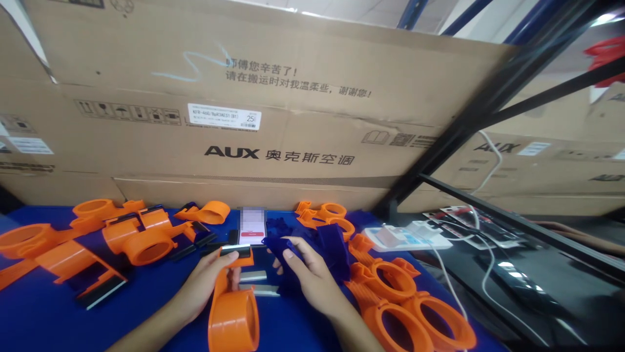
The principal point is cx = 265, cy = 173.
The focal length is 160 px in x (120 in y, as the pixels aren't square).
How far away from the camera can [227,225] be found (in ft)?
1.489

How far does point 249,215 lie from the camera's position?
1.629ft

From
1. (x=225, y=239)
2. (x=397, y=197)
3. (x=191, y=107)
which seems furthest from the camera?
(x=397, y=197)

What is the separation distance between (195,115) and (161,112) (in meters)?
0.065

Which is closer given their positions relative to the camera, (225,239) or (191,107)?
(191,107)

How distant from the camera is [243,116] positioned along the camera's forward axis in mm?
327

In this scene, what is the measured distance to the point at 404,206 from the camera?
57.8 cm

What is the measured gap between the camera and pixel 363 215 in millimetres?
575

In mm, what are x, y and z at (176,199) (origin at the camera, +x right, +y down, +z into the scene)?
(-280, 111, 493)

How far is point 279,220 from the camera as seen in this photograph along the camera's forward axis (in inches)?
18.96

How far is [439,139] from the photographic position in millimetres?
399

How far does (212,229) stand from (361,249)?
1.321ft

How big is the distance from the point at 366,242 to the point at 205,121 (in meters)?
0.533

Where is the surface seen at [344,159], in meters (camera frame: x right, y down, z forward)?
(0.215, -0.046, 0.420)

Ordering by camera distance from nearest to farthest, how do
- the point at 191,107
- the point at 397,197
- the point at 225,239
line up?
the point at 191,107
the point at 225,239
the point at 397,197

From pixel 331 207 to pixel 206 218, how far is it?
1.322ft

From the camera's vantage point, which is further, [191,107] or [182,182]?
[182,182]

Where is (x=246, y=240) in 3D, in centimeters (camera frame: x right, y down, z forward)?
(-4.7, 23.3, 40.5)

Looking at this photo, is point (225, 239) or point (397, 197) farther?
point (397, 197)

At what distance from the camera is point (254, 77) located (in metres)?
0.289

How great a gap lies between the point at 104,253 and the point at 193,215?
24.9cm

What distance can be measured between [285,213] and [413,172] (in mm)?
407

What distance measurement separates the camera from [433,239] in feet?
1.463
